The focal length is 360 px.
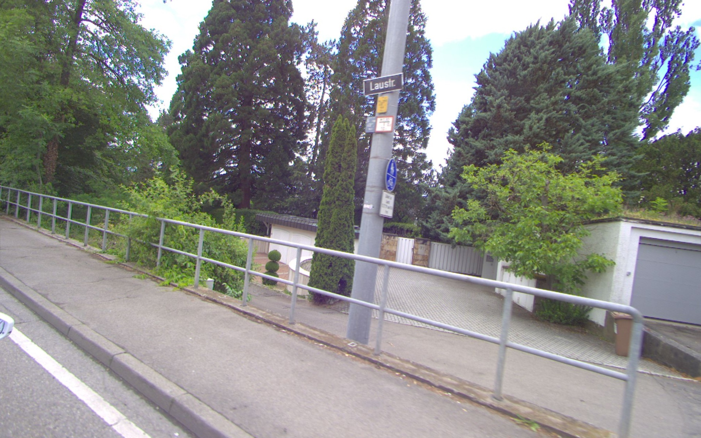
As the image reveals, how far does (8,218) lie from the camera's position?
12.5 metres

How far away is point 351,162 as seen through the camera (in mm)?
11419

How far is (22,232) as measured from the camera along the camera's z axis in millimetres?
9995

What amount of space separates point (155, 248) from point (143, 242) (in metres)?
0.45

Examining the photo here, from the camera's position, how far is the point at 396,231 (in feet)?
81.5

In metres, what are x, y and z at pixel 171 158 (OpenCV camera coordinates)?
(-8.54, -3.21, 17.00)

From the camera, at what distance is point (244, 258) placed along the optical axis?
8273 millimetres

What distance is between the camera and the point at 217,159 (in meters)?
36.0

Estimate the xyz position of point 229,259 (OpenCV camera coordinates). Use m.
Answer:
(-2.63, 0.64, 7.71)

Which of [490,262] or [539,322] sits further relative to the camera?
[490,262]

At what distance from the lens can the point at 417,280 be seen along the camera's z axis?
16546mm

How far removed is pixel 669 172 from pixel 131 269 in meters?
24.7

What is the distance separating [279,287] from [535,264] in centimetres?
1023

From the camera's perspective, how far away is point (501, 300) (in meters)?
14.2

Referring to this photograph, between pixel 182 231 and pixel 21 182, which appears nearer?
pixel 182 231

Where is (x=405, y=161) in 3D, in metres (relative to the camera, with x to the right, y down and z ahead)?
(4.27, -5.17, 28.76)

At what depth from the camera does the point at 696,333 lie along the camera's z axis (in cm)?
899

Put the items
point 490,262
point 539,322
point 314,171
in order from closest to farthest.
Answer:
point 539,322 < point 490,262 < point 314,171

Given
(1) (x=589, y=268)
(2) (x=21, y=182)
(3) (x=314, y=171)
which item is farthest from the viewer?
(3) (x=314, y=171)

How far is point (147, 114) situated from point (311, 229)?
32.9ft

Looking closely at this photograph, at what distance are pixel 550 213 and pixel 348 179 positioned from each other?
5.97m

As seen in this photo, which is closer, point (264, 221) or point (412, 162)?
point (412, 162)

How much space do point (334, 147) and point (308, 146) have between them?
18724mm
